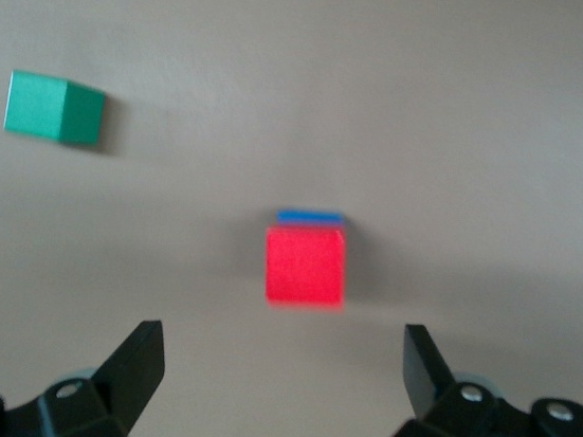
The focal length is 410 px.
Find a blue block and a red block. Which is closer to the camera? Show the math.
Blue block: pixel (311, 216), depth ≈ 33.7 cm
Red block: pixel (305, 266), depth ≈ 26.6 cm
Depths: 26.6 < 33.7
Answer: red block
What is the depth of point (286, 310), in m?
0.363
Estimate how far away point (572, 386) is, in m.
0.344
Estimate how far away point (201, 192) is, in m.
0.366
